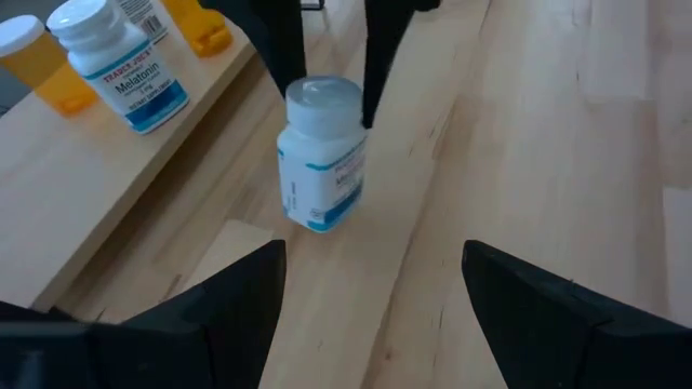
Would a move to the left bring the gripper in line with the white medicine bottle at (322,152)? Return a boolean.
true

